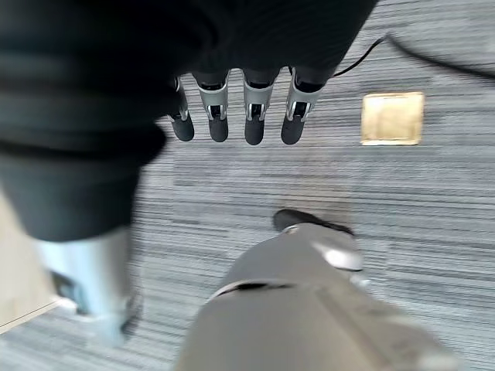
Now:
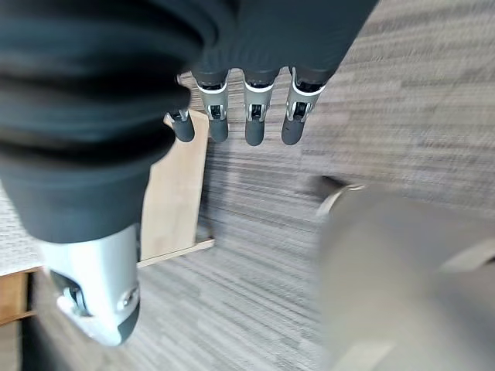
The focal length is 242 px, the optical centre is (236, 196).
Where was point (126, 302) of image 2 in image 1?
on the gripper
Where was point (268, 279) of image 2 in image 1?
[152, 313]
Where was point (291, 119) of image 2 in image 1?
on the gripper
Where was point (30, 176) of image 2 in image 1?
on the gripper
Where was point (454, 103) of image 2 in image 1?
[272, 139]
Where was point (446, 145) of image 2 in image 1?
[272, 174]
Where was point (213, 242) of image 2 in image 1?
hidden
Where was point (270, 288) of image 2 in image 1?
[155, 321]
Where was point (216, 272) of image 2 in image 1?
hidden
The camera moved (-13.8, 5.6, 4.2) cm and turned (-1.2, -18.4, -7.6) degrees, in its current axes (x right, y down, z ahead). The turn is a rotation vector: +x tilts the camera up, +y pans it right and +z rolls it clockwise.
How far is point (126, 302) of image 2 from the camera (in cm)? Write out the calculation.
Match in image 1: it moves with the camera, so can't triangulate
Estimated depth: about 7.3 cm
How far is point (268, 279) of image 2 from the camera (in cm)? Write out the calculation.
Match in image 1: (152, 313)
Lens distortion: small
Corrected for the turn = (152, 313) rotated by (1.2, 18.4, 7.6) degrees = (220, 293)
Parallax in x = 220 - 268 = -48 px
Pixels from centre = 220 - 236 = -16 px
Depth = (focal length * move right - pixels from centre * move ahead) / parallax = (242 * (-13.8) - (-16) * 4.2) / (-48) = (-3339.6 - (-67.2)) / (-48) = -3272.4 / (-48) = 68.2 cm
